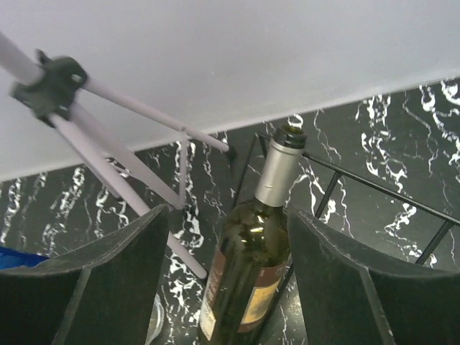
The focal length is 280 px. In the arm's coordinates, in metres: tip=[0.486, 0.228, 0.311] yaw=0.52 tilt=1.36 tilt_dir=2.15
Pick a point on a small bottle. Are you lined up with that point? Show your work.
Small bottle: pixel (253, 251)
Spot straight below the gripper: (266, 260)
Gap right in the picture ≈ -0.009 m
Gap up in the picture ≈ 0.008 m
Picture right, in the arm's axes = (cos(yaw), sin(yaw)) = (cos(0.52), sin(0.52)) = (0.868, 0.497)
Picture up, in the arm's axes = (-sin(yaw), cos(yaw)) = (-0.497, 0.868)
Move = gap right × picture right + gap up × picture up = -0.009 × (0.868, 0.497) + 0.008 × (-0.497, 0.868) = (-0.012, 0.002) m
Target = tip + move = (0.486, 0.228) + (-0.012, 0.002) = (0.474, 0.230) m
Distance to move = √((-0.012)² + 0.002²) = 0.012 m
Lined up (within 0.02 m)? 0.012 < 0.02, so yes
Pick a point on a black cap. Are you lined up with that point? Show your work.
Black cap: pixel (291, 136)
Spot straight below the gripper: (266, 260)
Gap right in the picture ≈ 0.038 m
Gap up in the picture ≈ 0.078 m
Picture right, in the arm's axes = (cos(yaw), sin(yaw)) = (cos(0.52), sin(0.52)) = (0.868, 0.497)
Picture up, in the arm's axes = (-sin(yaw), cos(yaw)) = (-0.497, 0.868)
Move = gap right × picture right + gap up × picture up = 0.038 × (0.868, 0.497) + 0.078 × (-0.497, 0.868) = (-0.006, 0.087) m
Target = tip + move = (0.486, 0.228) + (-0.006, 0.087) = (0.480, 0.315) m
Distance to move = √((-0.006)² + 0.087²) = 0.087 m
Lined up (within 0.02 m)? 0.087 ≥ 0.02, so no
